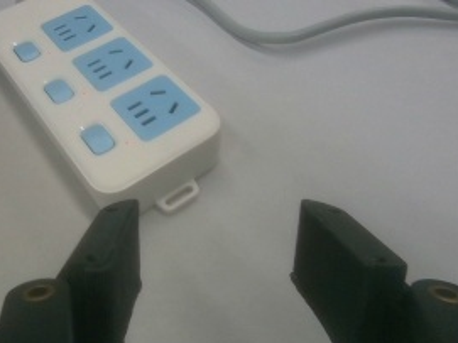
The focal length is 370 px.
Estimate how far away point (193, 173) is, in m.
0.185
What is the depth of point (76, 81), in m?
0.194
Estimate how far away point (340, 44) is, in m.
0.245
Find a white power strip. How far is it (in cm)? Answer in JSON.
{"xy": [132, 127], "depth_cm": 17.6}
